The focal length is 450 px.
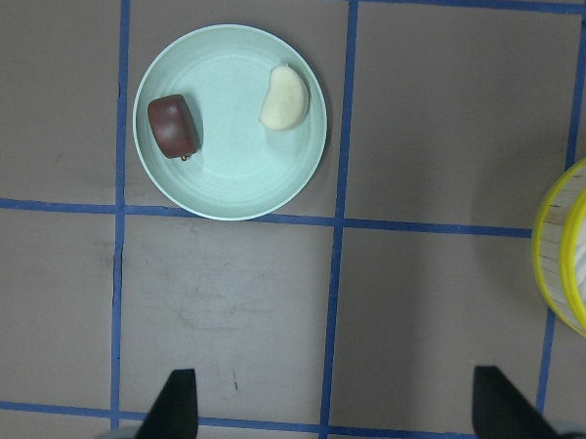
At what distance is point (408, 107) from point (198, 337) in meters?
0.34

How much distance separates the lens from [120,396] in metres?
0.53

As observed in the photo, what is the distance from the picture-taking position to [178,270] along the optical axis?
0.51 meters

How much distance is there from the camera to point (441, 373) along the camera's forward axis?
50.9 cm

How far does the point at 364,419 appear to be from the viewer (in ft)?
1.70

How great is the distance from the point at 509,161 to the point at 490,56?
0.11 m

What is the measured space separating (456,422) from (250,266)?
294 millimetres

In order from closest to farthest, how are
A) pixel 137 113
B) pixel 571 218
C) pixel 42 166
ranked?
1. pixel 571 218
2. pixel 137 113
3. pixel 42 166

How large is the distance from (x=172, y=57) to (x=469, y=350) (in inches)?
17.83

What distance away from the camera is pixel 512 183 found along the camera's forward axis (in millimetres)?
484

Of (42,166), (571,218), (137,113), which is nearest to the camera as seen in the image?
(571,218)

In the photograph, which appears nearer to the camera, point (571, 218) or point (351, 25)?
point (571, 218)

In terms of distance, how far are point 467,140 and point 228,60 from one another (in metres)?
0.27

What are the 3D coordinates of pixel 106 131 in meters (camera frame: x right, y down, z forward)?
(-0.204, -0.097, 0.497)

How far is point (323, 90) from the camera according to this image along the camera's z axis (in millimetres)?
484

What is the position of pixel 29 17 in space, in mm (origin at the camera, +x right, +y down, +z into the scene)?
(-285, -220, 488)

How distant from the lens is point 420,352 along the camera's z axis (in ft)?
1.67

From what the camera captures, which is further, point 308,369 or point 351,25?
point 308,369

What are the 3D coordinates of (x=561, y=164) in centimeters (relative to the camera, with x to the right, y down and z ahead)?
(28.7, -5.9, 47.9)

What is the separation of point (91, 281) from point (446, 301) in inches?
15.71

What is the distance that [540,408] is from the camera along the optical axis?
507mm

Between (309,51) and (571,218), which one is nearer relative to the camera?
(571,218)

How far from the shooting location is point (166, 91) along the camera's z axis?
483 mm
